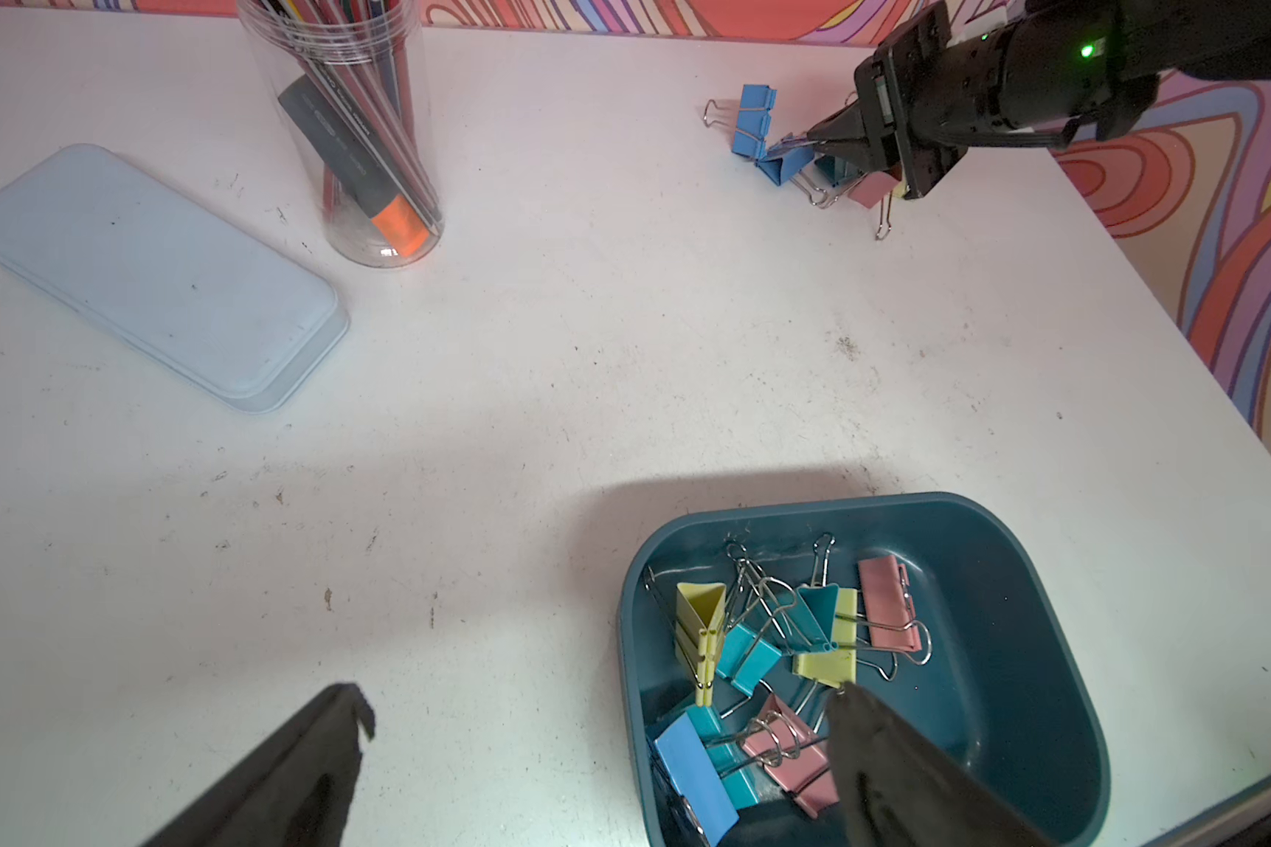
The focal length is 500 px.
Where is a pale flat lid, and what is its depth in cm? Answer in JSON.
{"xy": [156, 276], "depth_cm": 29.1}
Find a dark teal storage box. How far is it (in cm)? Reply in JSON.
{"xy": [1014, 690], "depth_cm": 28.8}
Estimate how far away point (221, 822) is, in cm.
6.4
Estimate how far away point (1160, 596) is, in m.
0.367
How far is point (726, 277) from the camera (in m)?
0.412
